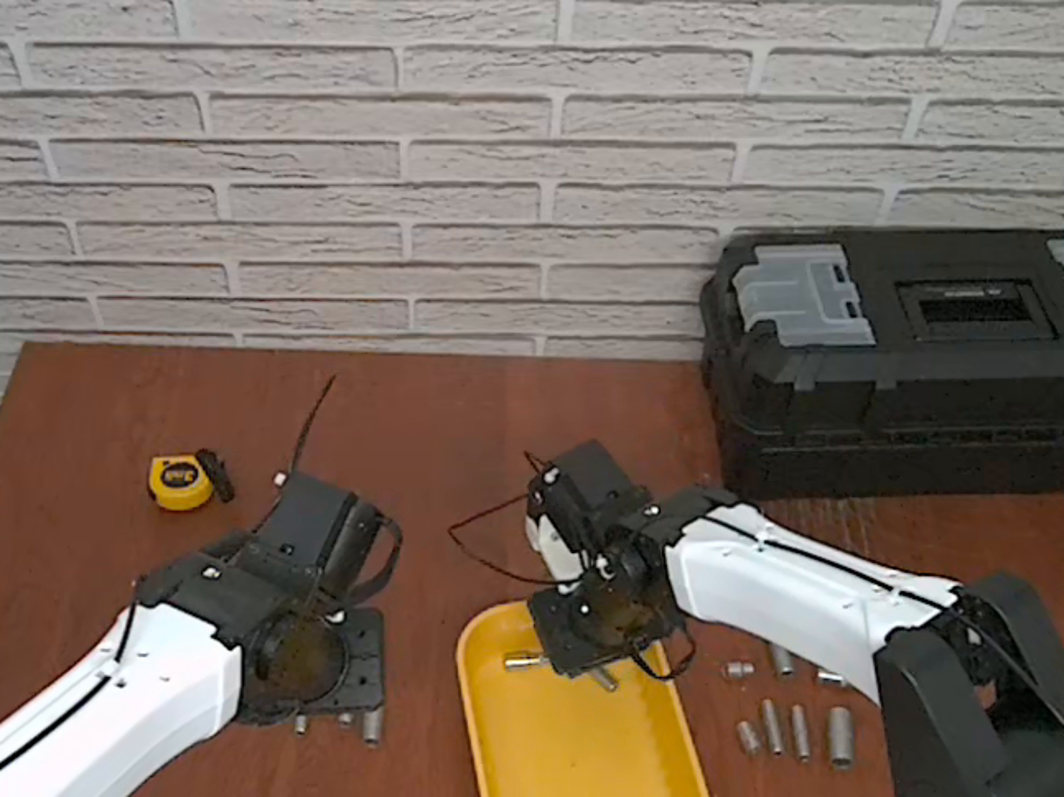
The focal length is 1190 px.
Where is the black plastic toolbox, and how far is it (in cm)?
(837, 361), 100.7 cm
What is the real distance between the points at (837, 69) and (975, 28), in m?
0.112
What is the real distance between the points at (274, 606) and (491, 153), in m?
0.604
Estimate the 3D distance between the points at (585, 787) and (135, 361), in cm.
65.4
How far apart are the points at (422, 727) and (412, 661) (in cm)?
6.4
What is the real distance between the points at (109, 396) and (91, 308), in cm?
9.1
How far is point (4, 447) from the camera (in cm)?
117.4
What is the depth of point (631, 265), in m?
1.172
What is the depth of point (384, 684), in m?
0.776
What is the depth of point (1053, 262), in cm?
108.1
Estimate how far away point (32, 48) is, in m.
1.000
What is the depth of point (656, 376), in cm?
123.0
